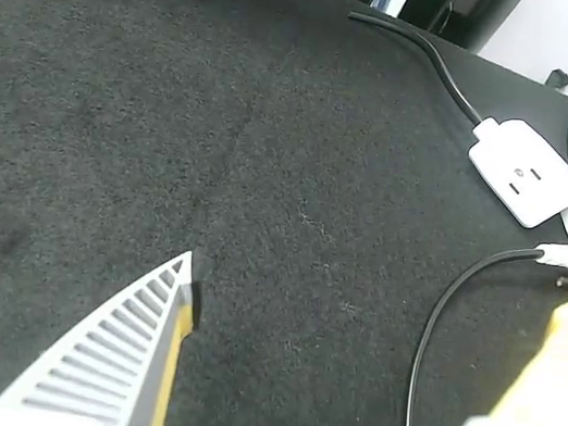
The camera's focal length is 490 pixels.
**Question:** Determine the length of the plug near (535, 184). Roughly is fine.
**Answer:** 6 centimetres

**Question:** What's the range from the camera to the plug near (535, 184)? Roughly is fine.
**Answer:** 24 centimetres

